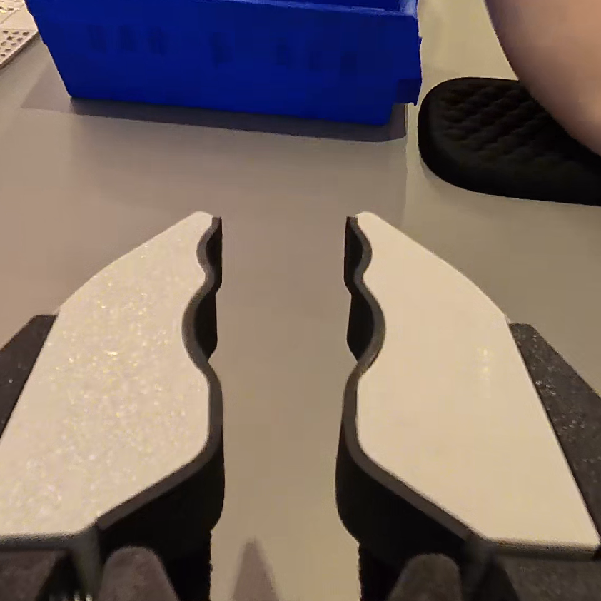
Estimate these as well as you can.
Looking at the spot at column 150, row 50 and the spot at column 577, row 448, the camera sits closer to the spot at column 577, row 448.
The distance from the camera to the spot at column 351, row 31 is 38 cm.
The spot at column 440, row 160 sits 42 cm from the camera.
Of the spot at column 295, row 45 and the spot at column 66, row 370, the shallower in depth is the spot at column 66, row 370.
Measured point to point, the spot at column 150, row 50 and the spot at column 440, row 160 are 23 cm apart.
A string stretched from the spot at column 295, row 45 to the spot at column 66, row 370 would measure 37 cm.
